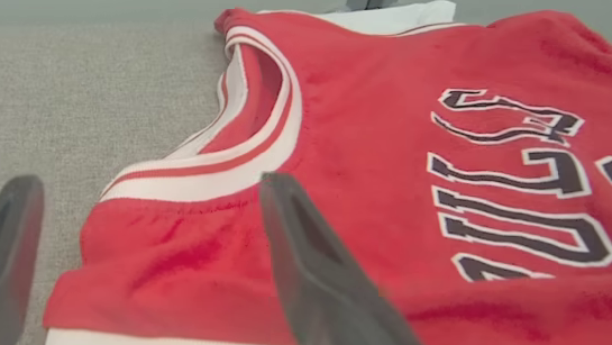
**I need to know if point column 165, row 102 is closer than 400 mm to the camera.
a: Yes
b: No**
a

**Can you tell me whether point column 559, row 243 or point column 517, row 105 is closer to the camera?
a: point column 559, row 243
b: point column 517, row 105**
a

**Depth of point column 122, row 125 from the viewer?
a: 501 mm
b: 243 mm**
b

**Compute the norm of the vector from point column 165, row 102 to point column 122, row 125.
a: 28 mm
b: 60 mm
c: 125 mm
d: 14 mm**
a

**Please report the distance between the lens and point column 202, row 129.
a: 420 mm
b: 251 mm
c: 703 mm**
b

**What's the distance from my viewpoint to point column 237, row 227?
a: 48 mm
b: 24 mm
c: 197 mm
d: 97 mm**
c

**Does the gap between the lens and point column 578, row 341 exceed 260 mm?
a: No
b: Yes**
a

